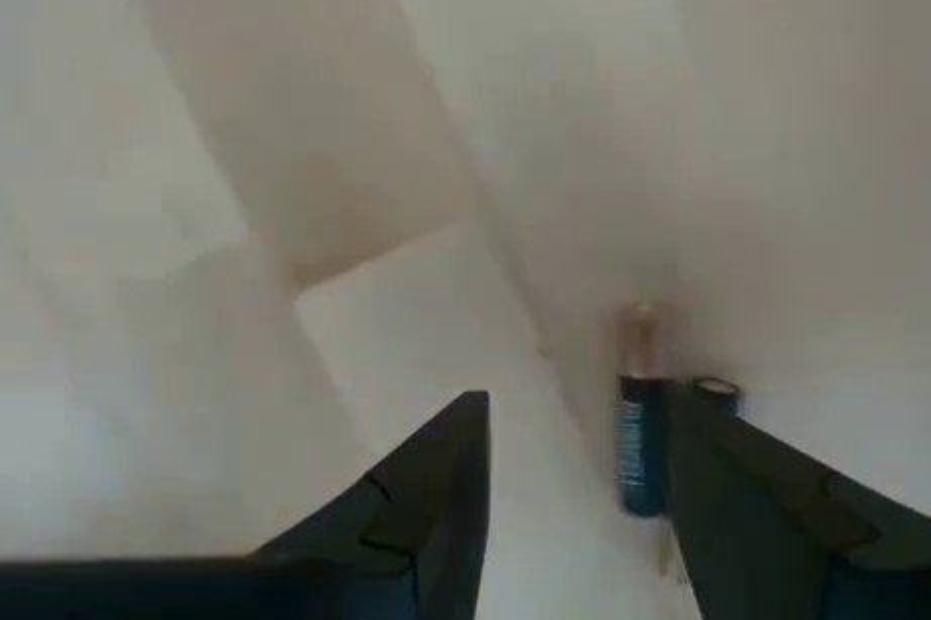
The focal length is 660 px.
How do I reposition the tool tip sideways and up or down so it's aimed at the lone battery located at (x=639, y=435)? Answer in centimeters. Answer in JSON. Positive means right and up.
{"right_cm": 1.6, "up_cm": -1.8}
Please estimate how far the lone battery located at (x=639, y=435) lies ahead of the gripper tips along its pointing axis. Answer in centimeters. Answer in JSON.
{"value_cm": 2.9}
